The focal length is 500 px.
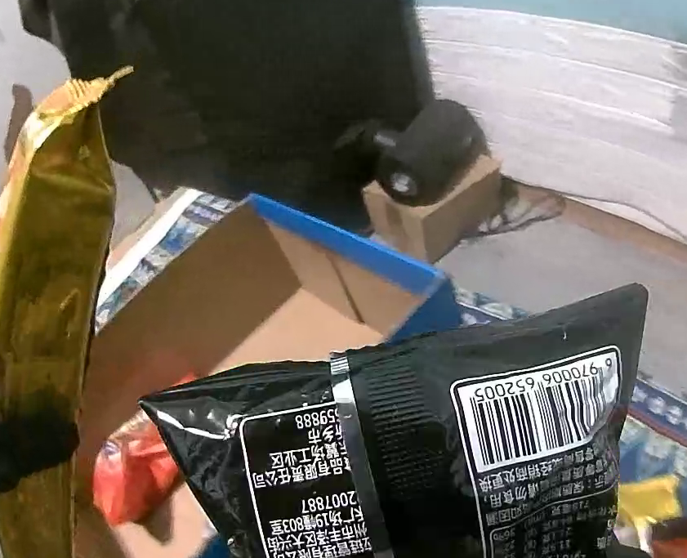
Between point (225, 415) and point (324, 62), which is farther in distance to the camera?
point (324, 62)

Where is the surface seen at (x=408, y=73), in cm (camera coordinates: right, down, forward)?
(11.3, -42.0, 95.7)

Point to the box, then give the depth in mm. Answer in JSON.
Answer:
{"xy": [268, 305], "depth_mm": 467}

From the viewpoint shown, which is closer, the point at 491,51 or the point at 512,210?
the point at 491,51

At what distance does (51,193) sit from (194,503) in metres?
0.316

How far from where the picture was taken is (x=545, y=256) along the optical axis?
902 mm

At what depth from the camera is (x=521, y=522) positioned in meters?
0.069

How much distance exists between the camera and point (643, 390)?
0.280 m

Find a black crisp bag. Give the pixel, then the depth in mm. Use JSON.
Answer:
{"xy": [431, 501], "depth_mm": 69}

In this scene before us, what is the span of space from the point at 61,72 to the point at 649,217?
2548mm

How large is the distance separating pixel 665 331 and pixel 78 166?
0.850 meters

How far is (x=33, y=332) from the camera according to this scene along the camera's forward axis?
0.393 ft

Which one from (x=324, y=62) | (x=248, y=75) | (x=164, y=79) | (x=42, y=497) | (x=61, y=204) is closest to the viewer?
(x=61, y=204)

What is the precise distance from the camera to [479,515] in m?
0.069

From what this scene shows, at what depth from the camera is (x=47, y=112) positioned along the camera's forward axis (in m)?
0.115

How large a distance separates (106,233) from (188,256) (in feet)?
0.956

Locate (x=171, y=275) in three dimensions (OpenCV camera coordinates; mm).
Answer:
(-142, -7, 400)

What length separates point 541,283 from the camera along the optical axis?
86.1 centimetres

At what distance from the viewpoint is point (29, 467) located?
0.412 feet
